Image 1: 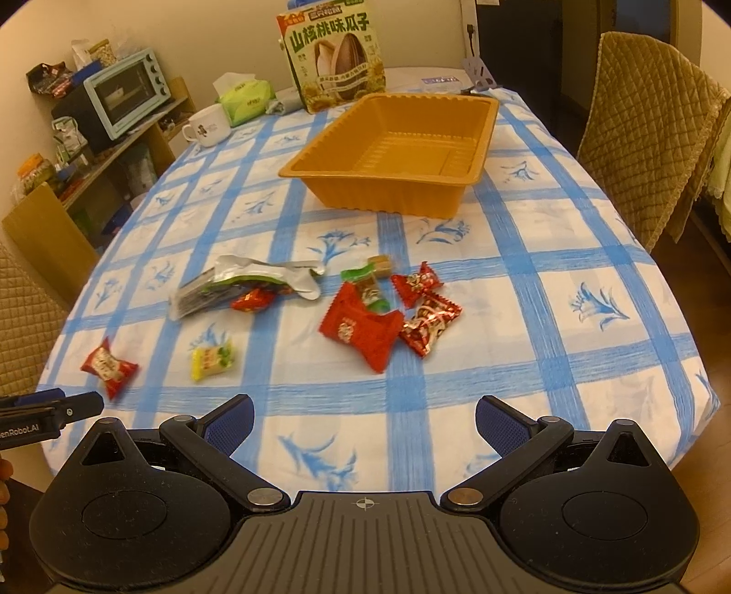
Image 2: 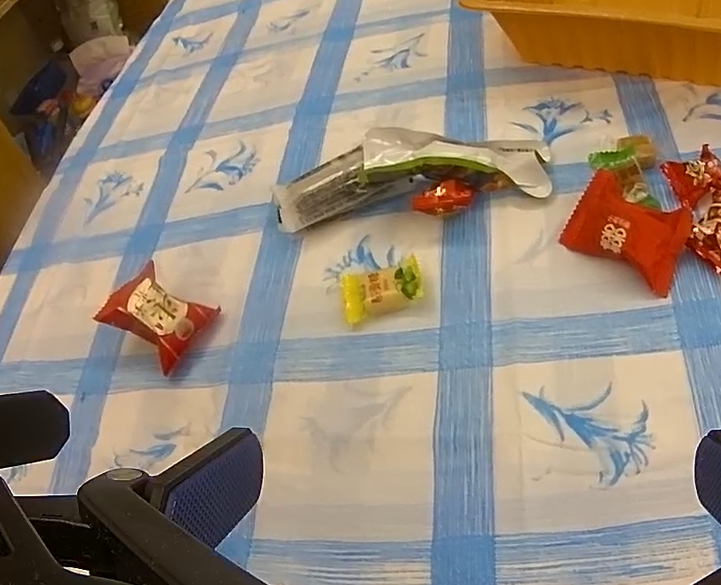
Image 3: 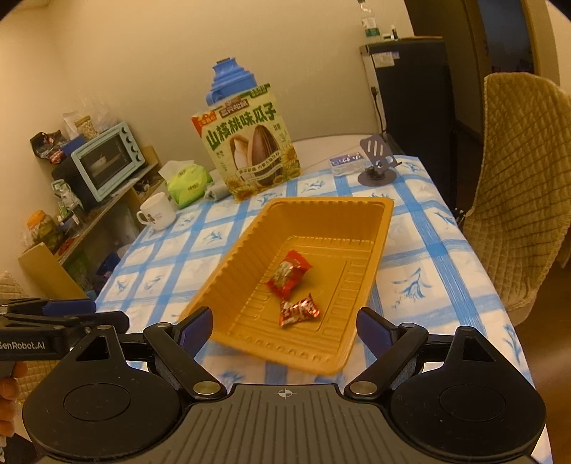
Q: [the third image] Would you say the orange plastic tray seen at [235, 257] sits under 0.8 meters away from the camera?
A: yes
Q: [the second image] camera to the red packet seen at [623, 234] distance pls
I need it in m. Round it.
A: 0.32
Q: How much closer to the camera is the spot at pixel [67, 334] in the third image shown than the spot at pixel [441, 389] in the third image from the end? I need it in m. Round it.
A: 0.10
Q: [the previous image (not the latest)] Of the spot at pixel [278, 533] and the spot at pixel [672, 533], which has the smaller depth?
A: spot at pixel [672, 533]
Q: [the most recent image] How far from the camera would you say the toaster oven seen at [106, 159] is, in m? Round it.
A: 1.14
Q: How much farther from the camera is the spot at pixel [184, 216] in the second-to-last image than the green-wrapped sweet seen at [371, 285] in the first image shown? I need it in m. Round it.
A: 0.18
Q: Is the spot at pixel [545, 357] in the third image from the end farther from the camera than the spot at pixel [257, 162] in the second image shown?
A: no
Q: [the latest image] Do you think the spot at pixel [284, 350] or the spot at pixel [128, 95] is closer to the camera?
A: spot at pixel [284, 350]
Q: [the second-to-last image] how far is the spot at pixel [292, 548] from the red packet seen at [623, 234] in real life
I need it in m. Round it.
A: 0.22
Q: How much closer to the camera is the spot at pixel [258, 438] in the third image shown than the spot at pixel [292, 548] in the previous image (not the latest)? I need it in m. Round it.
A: 0.25
